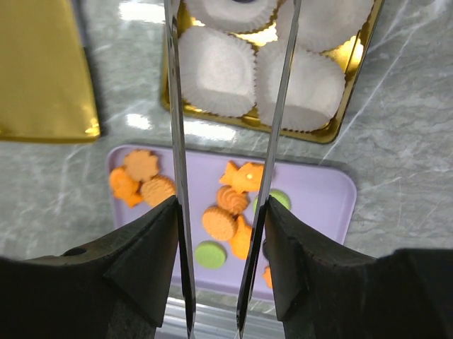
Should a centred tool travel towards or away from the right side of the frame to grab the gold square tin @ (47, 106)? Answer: away from
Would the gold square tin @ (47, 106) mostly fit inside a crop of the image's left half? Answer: yes
